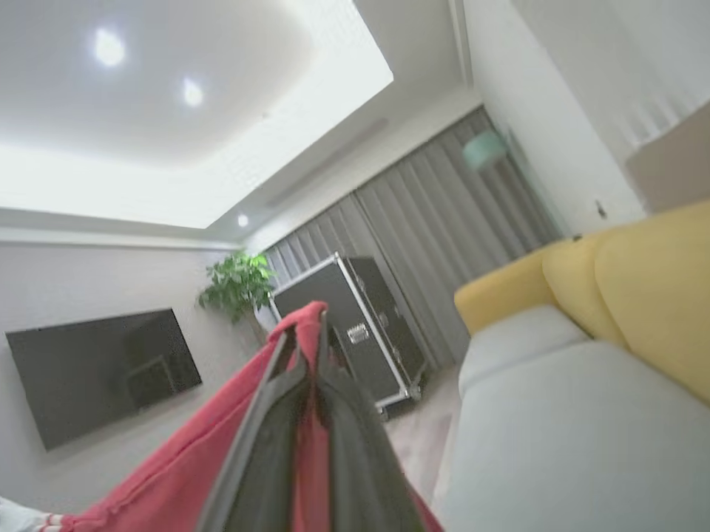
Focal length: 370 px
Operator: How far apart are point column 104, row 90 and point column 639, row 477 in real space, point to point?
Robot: 2.69 m
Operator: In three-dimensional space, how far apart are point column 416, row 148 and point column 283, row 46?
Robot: 1.75 m
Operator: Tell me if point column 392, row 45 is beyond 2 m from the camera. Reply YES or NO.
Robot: YES
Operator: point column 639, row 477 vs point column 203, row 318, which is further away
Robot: Point column 203, row 318
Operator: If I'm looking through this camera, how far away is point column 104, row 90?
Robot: 1.96 m
